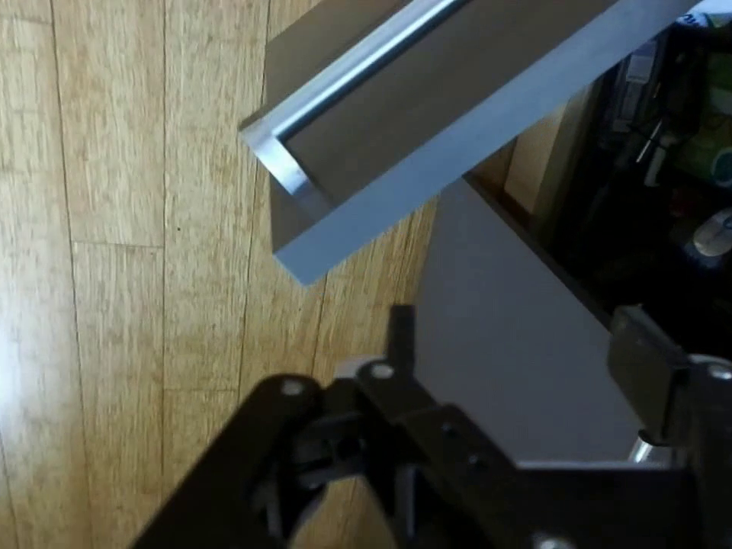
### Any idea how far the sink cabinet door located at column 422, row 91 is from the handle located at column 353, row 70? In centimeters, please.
2.9

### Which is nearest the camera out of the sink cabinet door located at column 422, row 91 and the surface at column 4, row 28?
sink cabinet door located at column 422, row 91

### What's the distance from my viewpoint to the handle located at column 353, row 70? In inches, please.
8.7

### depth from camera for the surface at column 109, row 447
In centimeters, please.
114.3

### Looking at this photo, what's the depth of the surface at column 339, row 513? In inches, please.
53.1

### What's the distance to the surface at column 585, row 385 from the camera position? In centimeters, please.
47.7

